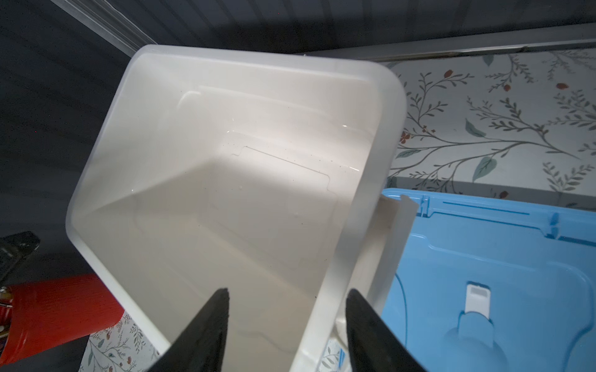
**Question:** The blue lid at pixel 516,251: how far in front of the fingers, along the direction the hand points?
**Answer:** 0.09 m.

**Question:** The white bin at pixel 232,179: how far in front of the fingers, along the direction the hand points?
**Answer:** 0.28 m.

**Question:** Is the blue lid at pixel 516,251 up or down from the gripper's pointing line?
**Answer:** Down.

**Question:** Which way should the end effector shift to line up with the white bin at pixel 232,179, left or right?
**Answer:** Left.

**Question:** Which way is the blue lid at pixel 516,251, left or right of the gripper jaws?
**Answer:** Right.

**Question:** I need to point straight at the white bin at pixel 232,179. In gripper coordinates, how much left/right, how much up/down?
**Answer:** Left 0.09 m, then down 0.08 m.

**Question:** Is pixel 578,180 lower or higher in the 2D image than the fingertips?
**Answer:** Higher.

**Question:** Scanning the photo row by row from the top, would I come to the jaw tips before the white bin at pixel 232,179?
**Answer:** No.

